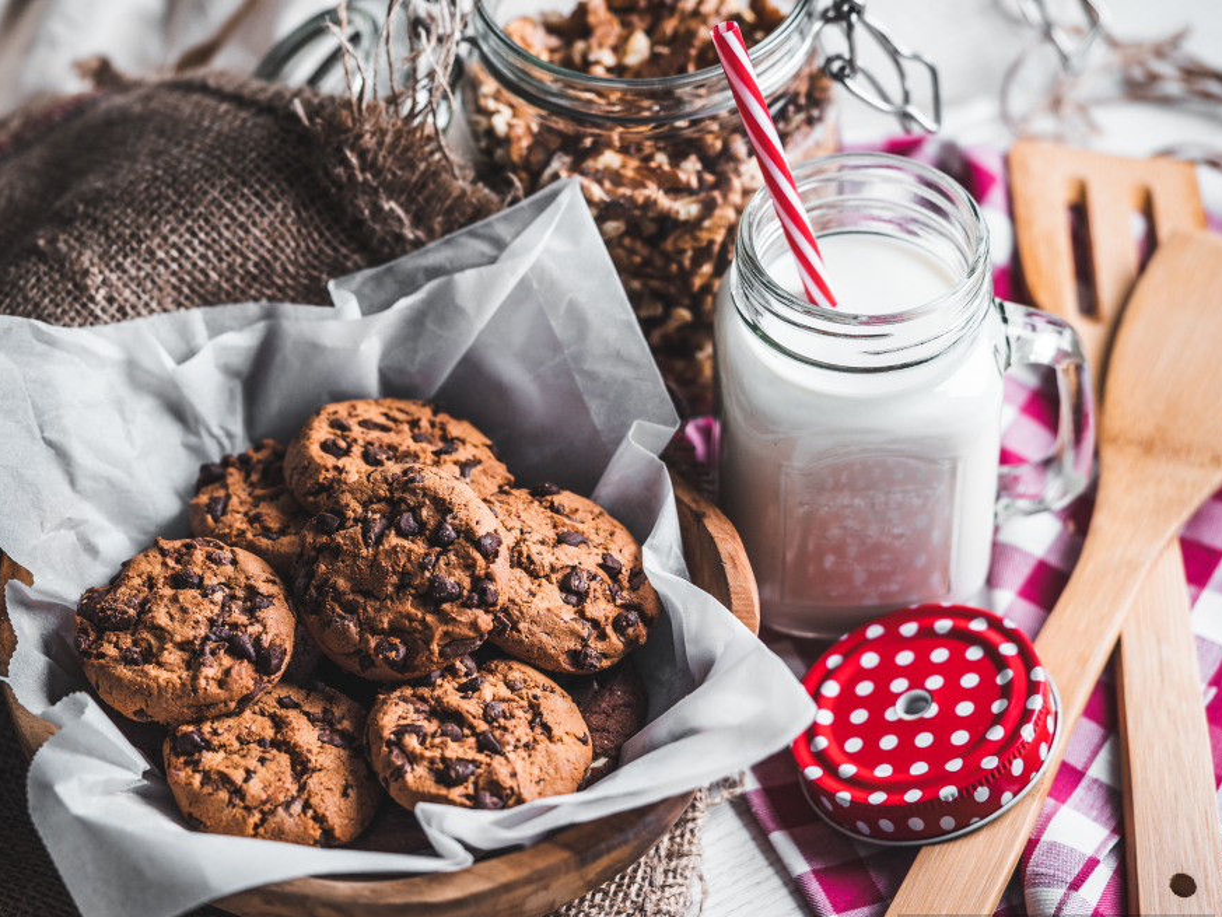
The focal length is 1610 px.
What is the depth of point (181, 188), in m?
0.514
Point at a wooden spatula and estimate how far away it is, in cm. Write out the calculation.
Position in the image: (1106, 228)
Edges: (1095, 380), (1112, 157)
Apparent size = sqrt((1112 - 1095)^2 + (380 - 157)^2) = 224 px
Real size ≈ 8.2 cm
Distance from the camera = focal length * real size / apparent size = 1610 * 8.2 / 224 = 58.9 cm
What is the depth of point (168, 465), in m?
0.490
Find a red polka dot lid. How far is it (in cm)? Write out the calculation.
Position in the image: (924, 723)
Edges: (806, 791), (1039, 660)
Apparent size = sqrt((1039 - 806)^2 + (791 - 660)^2) = 267 px
Real size ≈ 7.7 cm
Distance from the camera = focal length * real size / apparent size = 1610 * 7.7 / 267 = 46.4 cm
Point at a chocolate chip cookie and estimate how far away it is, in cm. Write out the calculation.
Position in the image: (476, 737)
Edges: (368, 739), (588, 734)
Apparent size = sqrt((588 - 368)^2 + (739 - 734)^2) = 220 px
Real size ≈ 5.7 cm
Distance from the camera = focal length * real size / apparent size = 1610 * 5.7 / 220 = 41.7 cm
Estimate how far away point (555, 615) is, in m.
0.434
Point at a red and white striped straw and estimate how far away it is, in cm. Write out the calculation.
Position in the image: (771, 161)
Edges: (720, 23), (826, 307)
Apparent size = sqrt((826 - 720)^2 + (307 - 23)^2) = 303 px
Real size ≈ 8.2 cm
Distance from the camera = focal length * real size / apparent size = 1610 * 8.2 / 303 = 43.6 cm
